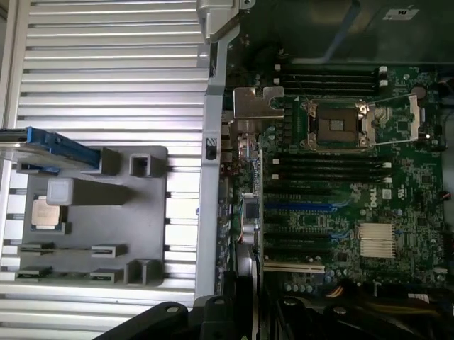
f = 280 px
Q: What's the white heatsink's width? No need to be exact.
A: 45 mm
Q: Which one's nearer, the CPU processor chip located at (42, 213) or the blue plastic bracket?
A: the blue plastic bracket
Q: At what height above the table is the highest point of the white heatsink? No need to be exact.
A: 35 mm
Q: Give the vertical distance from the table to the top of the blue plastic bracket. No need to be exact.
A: 169 mm
